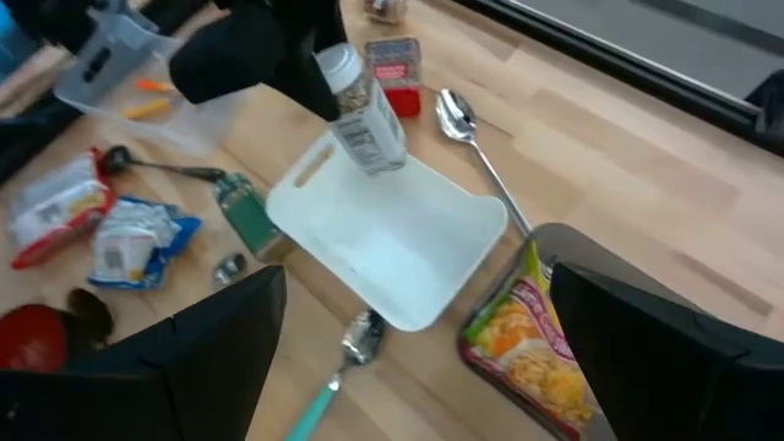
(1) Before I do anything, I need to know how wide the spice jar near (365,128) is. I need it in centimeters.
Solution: My estimate is 4.9 centimeters.
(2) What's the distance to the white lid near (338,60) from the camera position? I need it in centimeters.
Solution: It's 28.6 centimeters away.
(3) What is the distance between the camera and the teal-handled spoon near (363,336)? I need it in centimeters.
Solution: I'd estimate 38.2 centimeters.
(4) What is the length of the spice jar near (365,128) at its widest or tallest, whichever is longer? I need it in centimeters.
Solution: My estimate is 10.9 centimeters.
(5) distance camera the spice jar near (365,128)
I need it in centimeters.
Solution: I'd say 31.2 centimeters.
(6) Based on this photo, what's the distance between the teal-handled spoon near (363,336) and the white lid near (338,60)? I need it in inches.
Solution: About 9.7 inches, straight-line.
